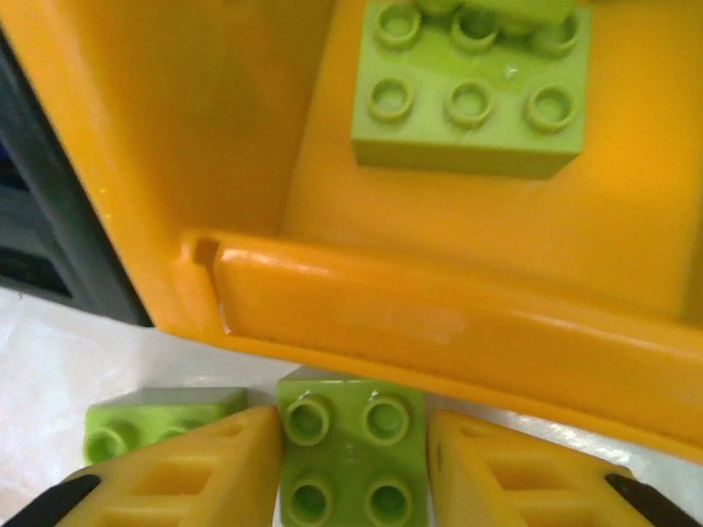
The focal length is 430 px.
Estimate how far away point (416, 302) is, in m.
0.065
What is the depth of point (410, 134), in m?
0.090
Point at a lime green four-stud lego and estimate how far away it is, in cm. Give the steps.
Location: (349, 455)
Opposite edges: (283, 447), (425, 447)
Size in pixels = 425 − 283 = 142 px
True size ≈ 3.1 cm
Distance from the camera = focal length × true size / size in pixels = 430 × 3.1 / 142 = 9.4 cm
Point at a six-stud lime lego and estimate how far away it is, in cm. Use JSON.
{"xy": [472, 99], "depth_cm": 9.0}
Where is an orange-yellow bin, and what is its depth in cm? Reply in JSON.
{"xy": [439, 318], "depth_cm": 6.6}
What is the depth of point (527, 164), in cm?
9.6
